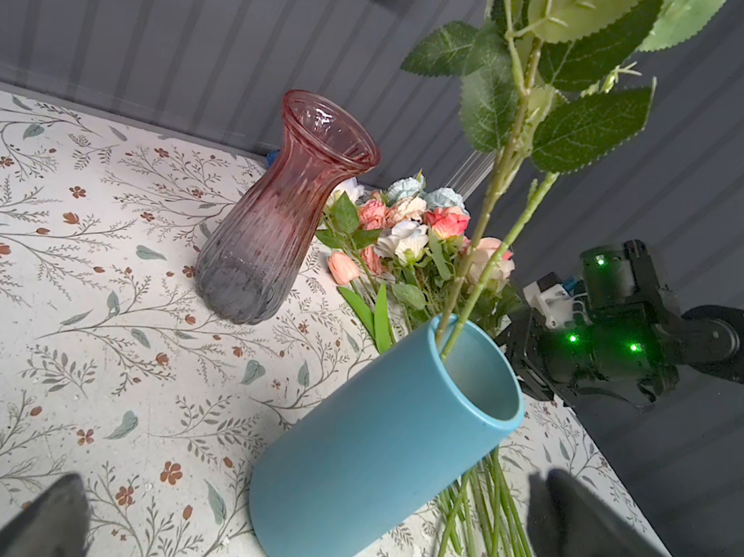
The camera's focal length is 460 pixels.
Operator: What's the spatial distance between the pink rose located at (449, 221) and the blue vase located at (422, 415) in mm? Use a full sentence.
Robot: From the pink rose located at (449, 221) to the blue vase located at (422, 415) it is 457 millimetres.
Operator: Which is the far one, the pink rose located at (449, 221) or the blue vase located at (422, 415)? Use a full sentence.
Robot: Between the blue vase located at (422, 415) and the pink rose located at (449, 221), the one that lies farther from the camera is the pink rose.
Operator: Along its longest axis, how long is the blue vase located at (422, 415) in mm? Use a full sentence.
Robot: In the real world, the longest dimension of the blue vase located at (422, 415) is about 218 millimetres.
